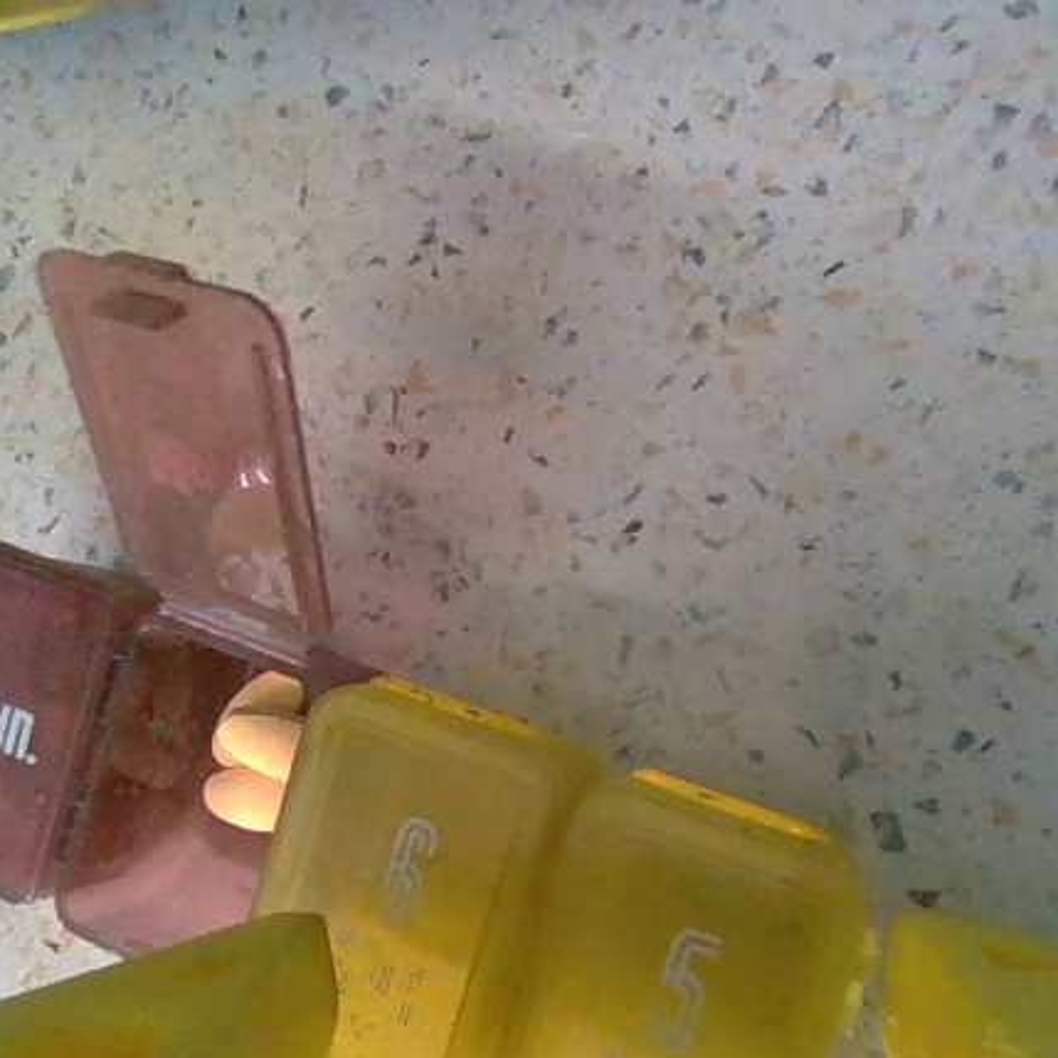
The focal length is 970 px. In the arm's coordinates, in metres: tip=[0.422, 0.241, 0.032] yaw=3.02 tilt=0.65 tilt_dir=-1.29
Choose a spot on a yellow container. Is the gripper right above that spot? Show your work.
Yellow container: pixel (425, 807)
Going straight down, the gripper lands at: (605, 960)
Offset right in the image: about -0.017 m
Offset up in the image: about 0.015 m
Image right, in the arm's axes = (cos(yaw), sin(yaw)) = (cos(3.02), sin(3.02)) = (-0.993, 0.121)
Image up, in the arm's axes = (-sin(yaw), cos(yaw)) = (-0.121, -0.993)
Move = offset right * image right + offset up * image up = -0.017 * (-0.993, 0.121) + 0.015 * (-0.121, -0.993) = (0.015, -0.017) m
New position = tip + move = (0.422, 0.241) + (0.015, -0.017) = (0.437, 0.224) m
Length of the move = sqrt(0.015^2 + (-0.017)^2) = 0.023 m
Lined up (within 0.02 m)? 0.023 >= 0.02, so no
